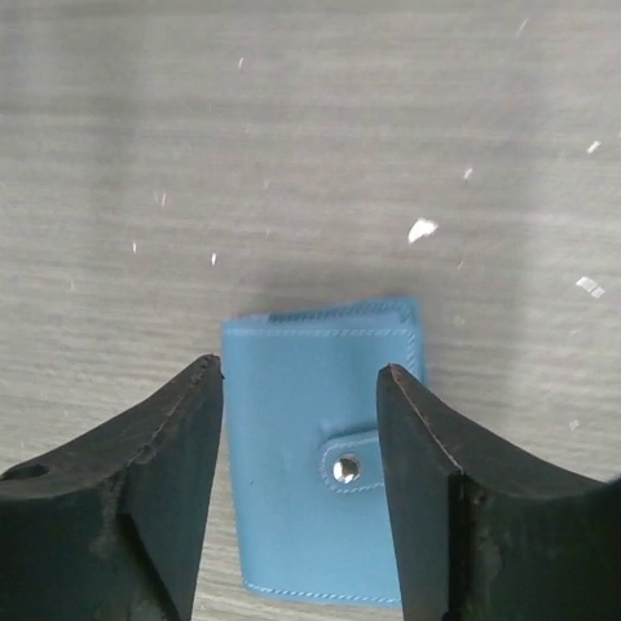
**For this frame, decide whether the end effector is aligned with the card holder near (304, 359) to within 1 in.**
No.

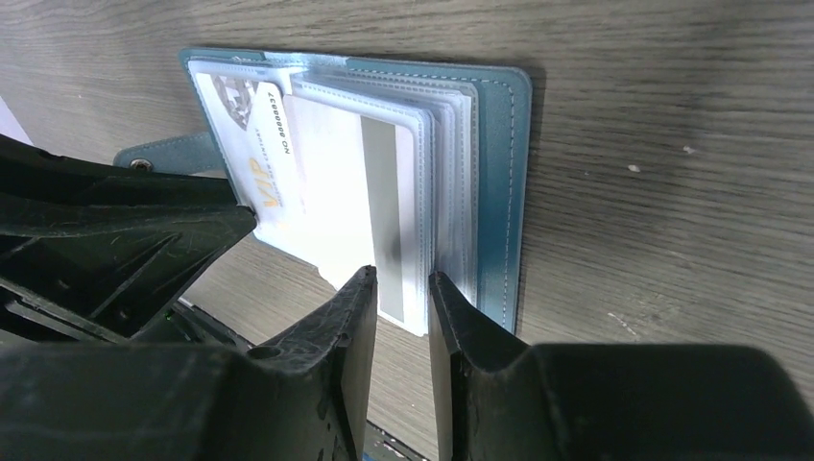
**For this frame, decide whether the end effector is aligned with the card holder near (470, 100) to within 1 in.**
No.

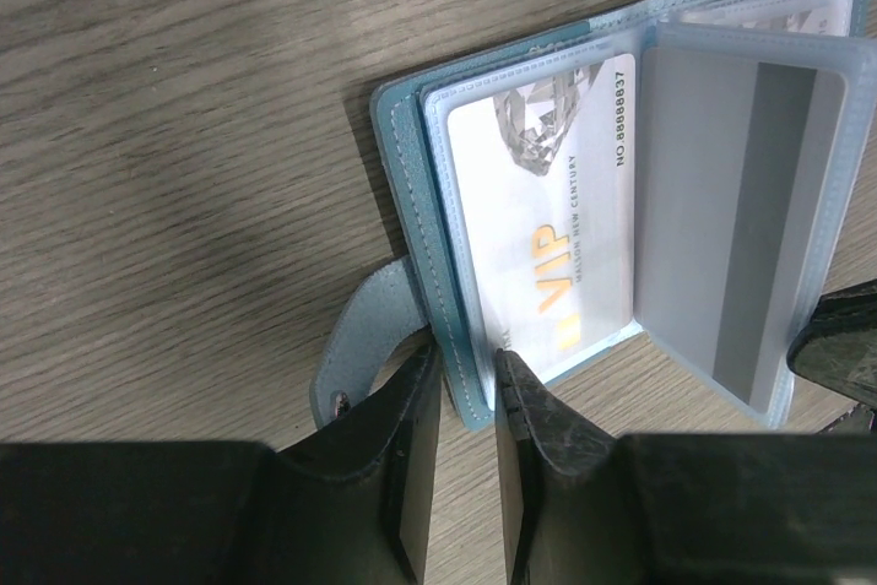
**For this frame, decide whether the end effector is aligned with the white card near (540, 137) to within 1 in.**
No.

